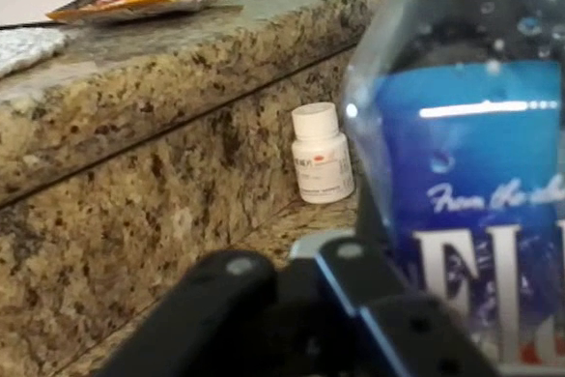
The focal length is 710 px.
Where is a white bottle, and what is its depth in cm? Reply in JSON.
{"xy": [320, 147], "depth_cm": 42.5}
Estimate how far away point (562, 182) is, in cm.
12.4
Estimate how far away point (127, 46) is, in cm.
37.8
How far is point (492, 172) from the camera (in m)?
0.12
